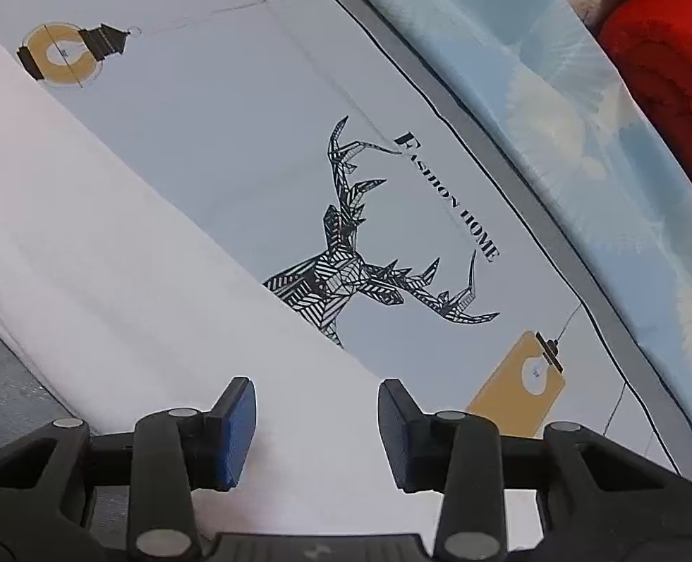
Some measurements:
Which is nearer to the camera, would you say: the point at (412, 61) or the point at (333, 542)?
Options: the point at (412, 61) | the point at (333, 542)
the point at (333, 542)
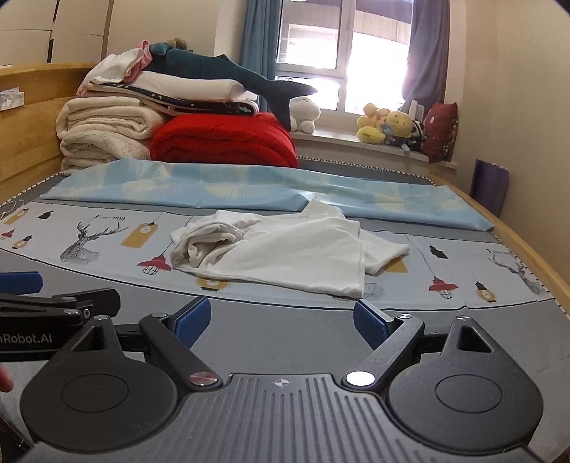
Which is nearer to the camera, would you say: the point at (470, 190) or the point at (99, 87)?
Options: the point at (470, 190) | the point at (99, 87)
the point at (99, 87)
